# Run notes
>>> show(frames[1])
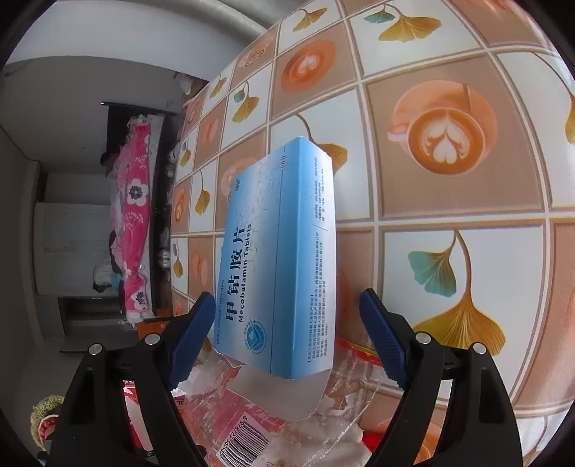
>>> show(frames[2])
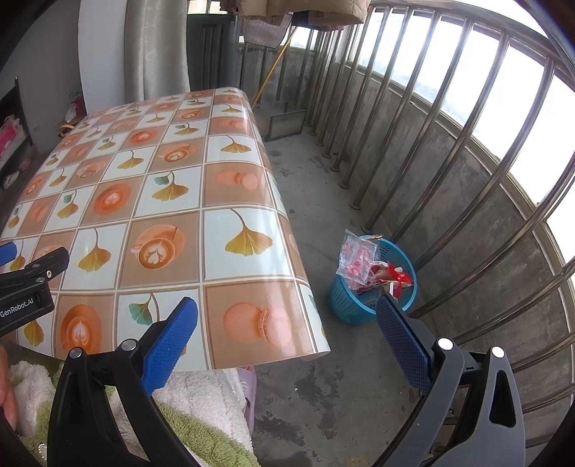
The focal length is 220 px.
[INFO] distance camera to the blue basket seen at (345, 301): 55.6 centimetres
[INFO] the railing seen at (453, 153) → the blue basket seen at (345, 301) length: 53.5 centimetres
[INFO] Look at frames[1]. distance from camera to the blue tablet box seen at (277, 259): 10.5 centimetres
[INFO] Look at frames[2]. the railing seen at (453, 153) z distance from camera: 46.6 centimetres
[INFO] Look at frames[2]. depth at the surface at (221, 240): 22.9 centimetres
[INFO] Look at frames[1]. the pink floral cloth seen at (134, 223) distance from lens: 160.4 centimetres
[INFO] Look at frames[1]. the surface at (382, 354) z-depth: 7.7 centimetres
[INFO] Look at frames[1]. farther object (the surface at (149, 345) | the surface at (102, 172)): the surface at (102, 172)
